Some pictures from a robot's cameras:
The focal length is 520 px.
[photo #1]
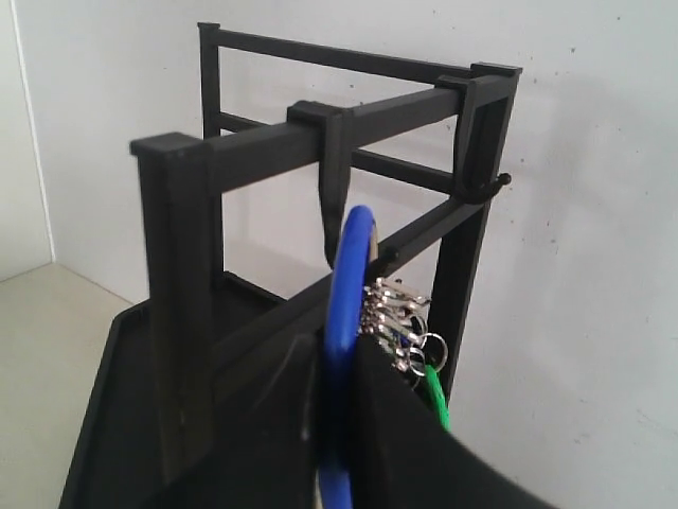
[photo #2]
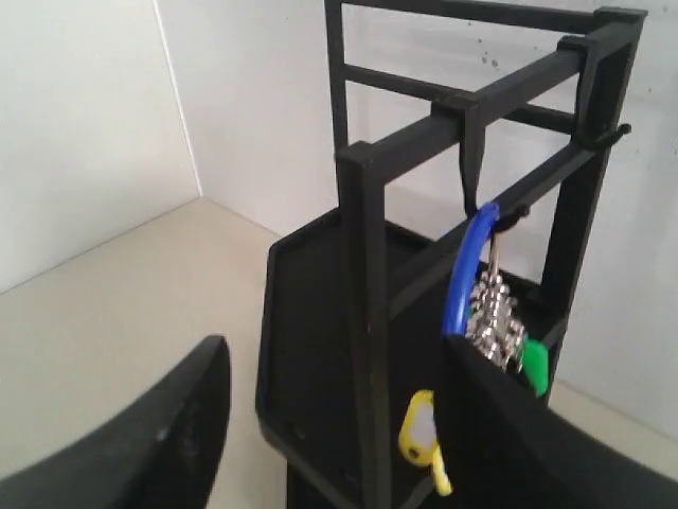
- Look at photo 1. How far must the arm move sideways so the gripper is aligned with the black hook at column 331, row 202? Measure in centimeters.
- left: 0.1 cm
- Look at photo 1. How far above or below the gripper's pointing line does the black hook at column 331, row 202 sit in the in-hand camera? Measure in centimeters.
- up: 2.8 cm
